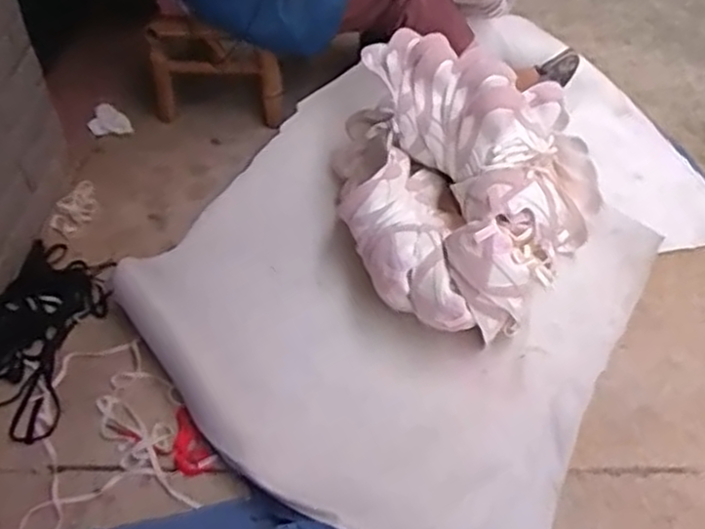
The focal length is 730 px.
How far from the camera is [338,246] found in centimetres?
135.2

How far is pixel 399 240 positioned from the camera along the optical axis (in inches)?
45.26

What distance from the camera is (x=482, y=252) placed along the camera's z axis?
3.511ft

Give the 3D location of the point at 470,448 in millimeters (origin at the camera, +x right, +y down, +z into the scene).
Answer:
(173, 270, 1074)

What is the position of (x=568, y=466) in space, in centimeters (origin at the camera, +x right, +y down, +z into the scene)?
(31.1, 28.9, 105.0)

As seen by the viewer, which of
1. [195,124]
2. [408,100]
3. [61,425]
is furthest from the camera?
[195,124]

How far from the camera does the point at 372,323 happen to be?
125.5 centimetres

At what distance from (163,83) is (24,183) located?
16.38 inches

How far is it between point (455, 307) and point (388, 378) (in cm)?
16.3

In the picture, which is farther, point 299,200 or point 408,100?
point 299,200

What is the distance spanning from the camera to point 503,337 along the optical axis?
1.211 metres

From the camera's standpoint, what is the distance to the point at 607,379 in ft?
3.854

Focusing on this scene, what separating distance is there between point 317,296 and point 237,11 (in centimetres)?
62.3

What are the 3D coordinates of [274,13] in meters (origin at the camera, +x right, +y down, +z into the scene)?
(-0.154, -0.494, 1.434)

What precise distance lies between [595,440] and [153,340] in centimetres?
69.1

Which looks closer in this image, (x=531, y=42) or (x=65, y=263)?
(x=65, y=263)

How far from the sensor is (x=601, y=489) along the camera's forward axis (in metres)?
1.024

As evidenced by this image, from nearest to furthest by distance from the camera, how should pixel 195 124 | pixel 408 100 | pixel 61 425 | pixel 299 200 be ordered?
pixel 61 425, pixel 408 100, pixel 299 200, pixel 195 124

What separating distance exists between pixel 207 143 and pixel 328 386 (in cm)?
69.0

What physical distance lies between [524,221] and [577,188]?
11.26 inches

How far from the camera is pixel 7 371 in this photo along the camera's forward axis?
1.161 meters

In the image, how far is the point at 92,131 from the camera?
1.624m

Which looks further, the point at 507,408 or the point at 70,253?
the point at 70,253
